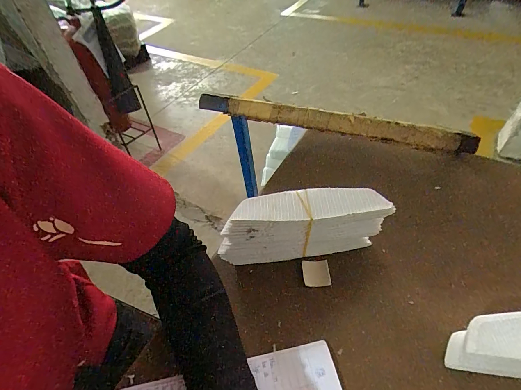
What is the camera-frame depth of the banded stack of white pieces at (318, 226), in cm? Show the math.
Opposite edges: (220, 235), (396, 210)
Actual span parallel to the image plane ≈ 22.5 cm
Apparent span = √((396 − 220)² + (235 − 210)²) = 178 px
Focal length ≈ 300 px
Distance = focal length × actual span / apparent span = 300 × 22.5 / 178 = 37.9 cm
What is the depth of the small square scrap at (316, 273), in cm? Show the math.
Opposite edges: (302, 274), (330, 274)
Actual span parallel to the image plane ≈ 3.5 cm
Apparent span = 330 − 302 = 28 px
Distance = focal length × actual span / apparent span = 300 × 3.5 / 28 = 37.5 cm
